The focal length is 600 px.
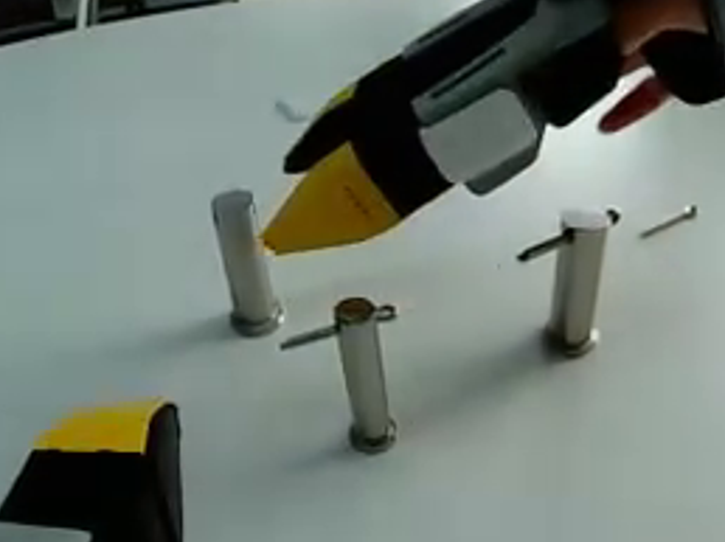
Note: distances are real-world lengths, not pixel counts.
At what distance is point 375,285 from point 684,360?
6.06 inches

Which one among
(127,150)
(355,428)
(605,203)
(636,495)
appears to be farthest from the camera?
(127,150)

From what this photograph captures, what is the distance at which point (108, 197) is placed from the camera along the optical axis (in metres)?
0.39

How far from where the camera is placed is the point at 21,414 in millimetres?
233

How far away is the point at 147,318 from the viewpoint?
0.942 feet

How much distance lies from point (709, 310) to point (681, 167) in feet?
0.56

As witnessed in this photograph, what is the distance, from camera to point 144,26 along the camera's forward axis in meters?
0.86

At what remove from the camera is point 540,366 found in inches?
9.71

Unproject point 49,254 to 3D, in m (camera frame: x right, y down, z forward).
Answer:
(-0.196, -0.001, 0.335)

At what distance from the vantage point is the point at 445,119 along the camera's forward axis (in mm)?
178

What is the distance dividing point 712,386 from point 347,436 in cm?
15.3

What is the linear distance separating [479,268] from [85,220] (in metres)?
0.26

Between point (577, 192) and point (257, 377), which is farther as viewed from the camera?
point (577, 192)

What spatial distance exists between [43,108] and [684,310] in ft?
2.01

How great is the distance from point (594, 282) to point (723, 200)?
0.19m

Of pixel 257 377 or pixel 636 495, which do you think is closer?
pixel 636 495

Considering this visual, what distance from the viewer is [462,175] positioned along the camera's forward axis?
187mm

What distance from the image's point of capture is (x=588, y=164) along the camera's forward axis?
0.40 m

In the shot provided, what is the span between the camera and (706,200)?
0.35m

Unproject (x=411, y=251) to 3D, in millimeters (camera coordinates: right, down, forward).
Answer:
(27, -11, 325)

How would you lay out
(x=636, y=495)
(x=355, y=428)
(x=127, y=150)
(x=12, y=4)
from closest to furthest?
(x=636, y=495) < (x=355, y=428) < (x=127, y=150) < (x=12, y=4)

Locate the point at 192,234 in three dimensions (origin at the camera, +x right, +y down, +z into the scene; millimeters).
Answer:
(-103, -19, 351)

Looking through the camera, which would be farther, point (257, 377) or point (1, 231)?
point (1, 231)
